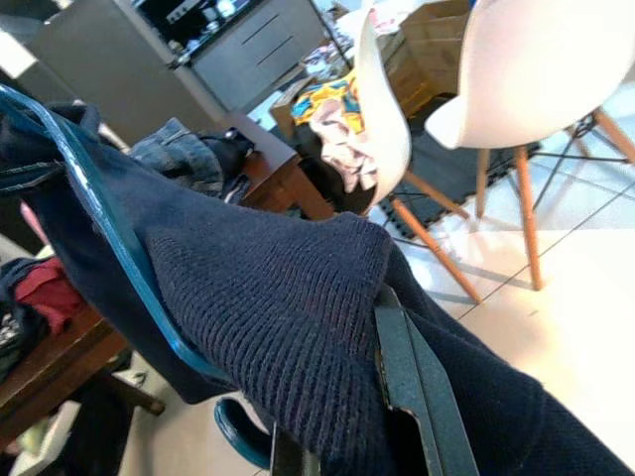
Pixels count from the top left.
* **Distance (the spot at pixel (393, 157), the wooden table seen at (60, 361)):** 76.4 cm
